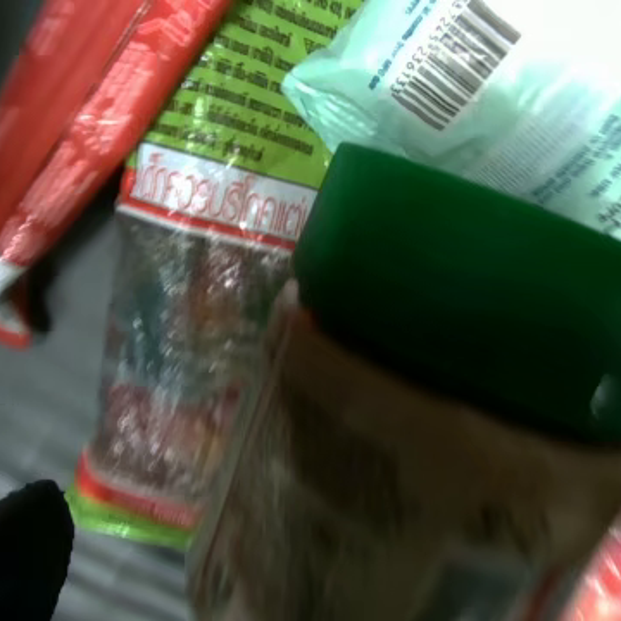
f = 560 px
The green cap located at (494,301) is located 4.6 centimetres from the end effector's fingertips.
